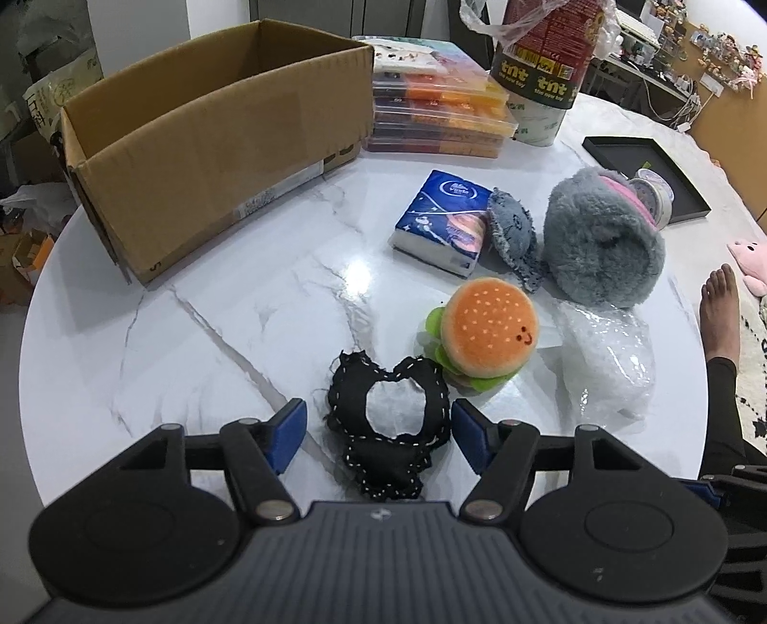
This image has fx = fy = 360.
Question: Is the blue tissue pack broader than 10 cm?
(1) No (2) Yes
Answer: (1) No

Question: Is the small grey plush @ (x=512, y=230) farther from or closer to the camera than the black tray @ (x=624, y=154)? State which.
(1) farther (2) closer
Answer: (2) closer

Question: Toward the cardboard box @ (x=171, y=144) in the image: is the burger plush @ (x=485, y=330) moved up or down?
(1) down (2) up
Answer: (2) up

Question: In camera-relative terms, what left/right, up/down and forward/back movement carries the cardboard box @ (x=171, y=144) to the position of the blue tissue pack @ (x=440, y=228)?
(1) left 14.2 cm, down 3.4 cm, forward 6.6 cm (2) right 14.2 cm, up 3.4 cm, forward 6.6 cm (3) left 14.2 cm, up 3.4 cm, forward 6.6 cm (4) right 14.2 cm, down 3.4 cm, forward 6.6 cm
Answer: (4) right 14.2 cm, down 3.4 cm, forward 6.6 cm

